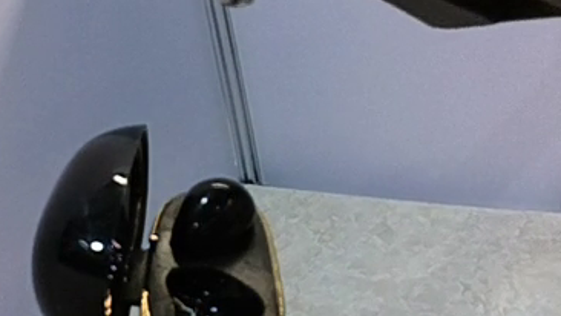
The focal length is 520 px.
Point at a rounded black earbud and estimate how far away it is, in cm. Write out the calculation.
Pixel: (215, 220)
Opposite edges: (173, 223), (254, 215)
Size in the image = √((254 − 173)² + (223 − 215)²) = 81 px
Real size ≈ 1.5 cm
Depth = focal length × real size ÷ size in the image = 520 × 1.5 ÷ 81 = 9.6 cm
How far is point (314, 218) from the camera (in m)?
0.774
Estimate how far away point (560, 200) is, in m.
0.658
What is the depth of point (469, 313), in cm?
48.3
